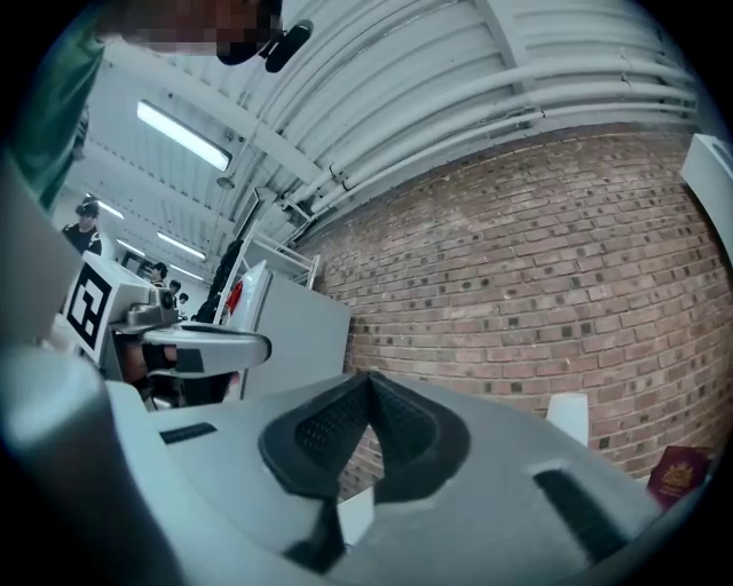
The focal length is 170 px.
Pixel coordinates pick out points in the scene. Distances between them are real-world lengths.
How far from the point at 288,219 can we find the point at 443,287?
1.963m

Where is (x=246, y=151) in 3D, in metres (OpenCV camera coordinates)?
(-1.331, -1.503, 1.373)

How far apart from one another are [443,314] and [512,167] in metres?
0.971

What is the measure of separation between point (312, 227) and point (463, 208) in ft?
6.140

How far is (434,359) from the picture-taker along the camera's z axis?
68.3cm

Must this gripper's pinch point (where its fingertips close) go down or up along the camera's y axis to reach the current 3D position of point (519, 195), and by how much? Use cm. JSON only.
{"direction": "up", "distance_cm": 53.0}

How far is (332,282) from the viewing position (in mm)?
1395

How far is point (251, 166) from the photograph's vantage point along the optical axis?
1.591 m

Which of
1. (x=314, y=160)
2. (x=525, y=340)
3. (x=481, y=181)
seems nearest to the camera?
(x=525, y=340)

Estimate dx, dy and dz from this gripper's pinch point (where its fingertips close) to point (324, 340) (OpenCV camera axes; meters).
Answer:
(-0.209, 0.210, 0.724)

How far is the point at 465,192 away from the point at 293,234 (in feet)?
6.571

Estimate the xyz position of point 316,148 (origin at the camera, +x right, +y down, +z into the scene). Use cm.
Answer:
(-51.1, -140.0, 141.6)

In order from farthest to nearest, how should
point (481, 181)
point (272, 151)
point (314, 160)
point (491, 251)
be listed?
point (314, 160) > point (272, 151) > point (481, 181) > point (491, 251)

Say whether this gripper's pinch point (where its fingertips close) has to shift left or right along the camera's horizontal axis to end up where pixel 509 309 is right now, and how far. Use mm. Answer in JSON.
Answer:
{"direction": "right", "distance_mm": 557}

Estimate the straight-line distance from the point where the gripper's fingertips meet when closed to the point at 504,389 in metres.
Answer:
0.690

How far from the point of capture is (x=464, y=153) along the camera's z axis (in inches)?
38.87

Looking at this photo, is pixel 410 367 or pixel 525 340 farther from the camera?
pixel 410 367

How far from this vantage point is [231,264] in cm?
102.3

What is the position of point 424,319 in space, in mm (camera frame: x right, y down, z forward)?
(266, 150, 787)

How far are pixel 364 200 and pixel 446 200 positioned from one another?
888 mm

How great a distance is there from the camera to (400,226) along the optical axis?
1133 millimetres

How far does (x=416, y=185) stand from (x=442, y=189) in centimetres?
25.4

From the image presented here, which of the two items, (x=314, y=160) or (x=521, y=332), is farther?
(x=314, y=160)

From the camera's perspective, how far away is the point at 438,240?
2.934 feet

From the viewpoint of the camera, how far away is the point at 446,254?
0.835 meters

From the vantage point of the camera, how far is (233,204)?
2.167 metres

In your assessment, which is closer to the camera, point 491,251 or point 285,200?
point 491,251
